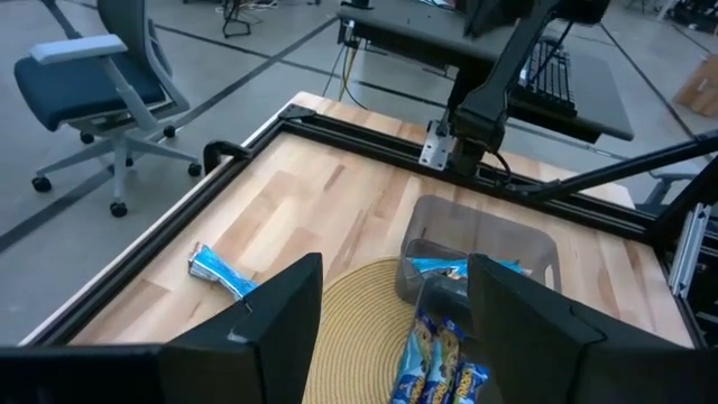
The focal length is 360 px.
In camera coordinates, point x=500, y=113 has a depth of 59.7 centimetres.
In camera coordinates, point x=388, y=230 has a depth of 57.3 centimetres.
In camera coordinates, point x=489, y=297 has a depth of 8.9 centimetres.
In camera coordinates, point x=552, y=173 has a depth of 76.4 centimetres.
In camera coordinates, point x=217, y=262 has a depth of 45.0 centimetres.
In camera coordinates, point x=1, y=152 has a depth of 174.8 centimetres.
